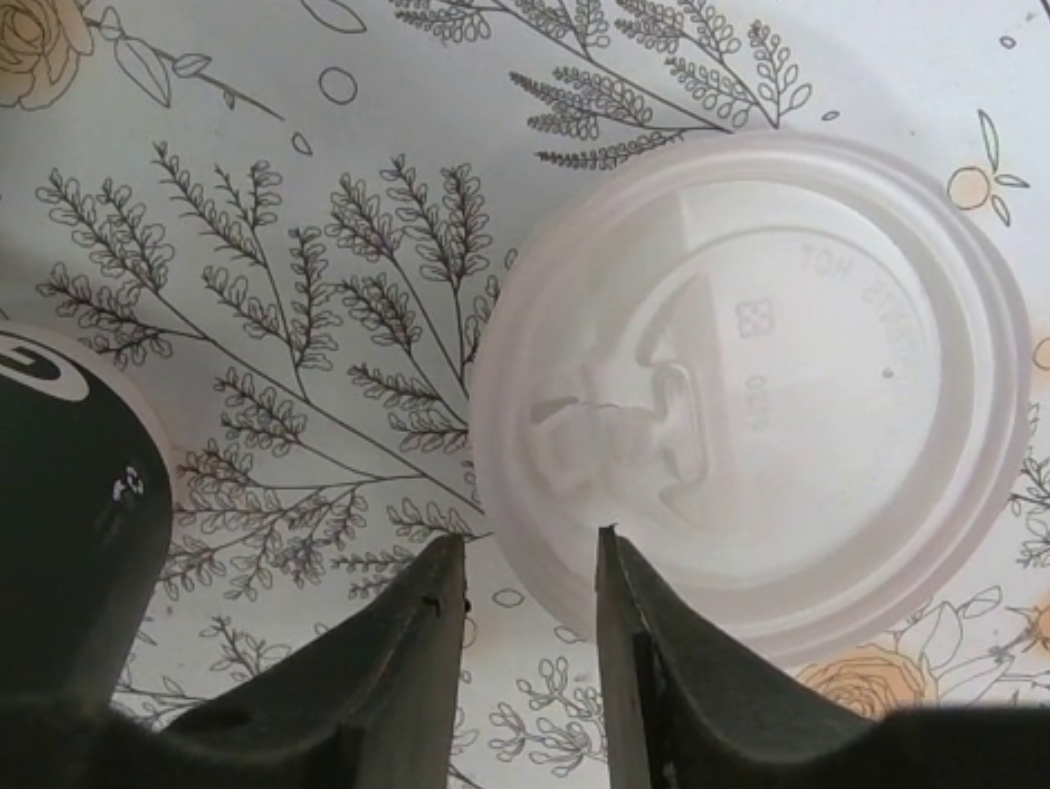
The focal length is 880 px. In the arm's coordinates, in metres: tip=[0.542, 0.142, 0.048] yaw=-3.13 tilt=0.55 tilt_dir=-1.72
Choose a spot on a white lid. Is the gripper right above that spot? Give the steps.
White lid: at (751, 363)
Where the gripper would land: (518, 497)
Gap right in the picture ≈ 0.044 m
Gap up in the picture ≈ 0.026 m
Picture right, in the arm's axes = (cos(yaw), sin(yaw)) = (cos(-3.13), sin(-3.13)) = (-1.000, -0.012)
Picture up, in the arm's axes = (-sin(yaw), cos(yaw)) = (0.012, -1.000)
Move = gap right × picture right + gap up × picture up = 0.044 × (-1.000, -0.012) + 0.026 × (0.012, -1.000) = (-0.044, -0.027) m
Target = tip + move = (0.542, 0.142) + (-0.044, -0.027) = (0.498, 0.115) m
Length of the move = √((-0.044)² + (-0.027)²) = 0.052 m
Lined up (within 0.02 m)? 0.052 ≥ 0.02, so no
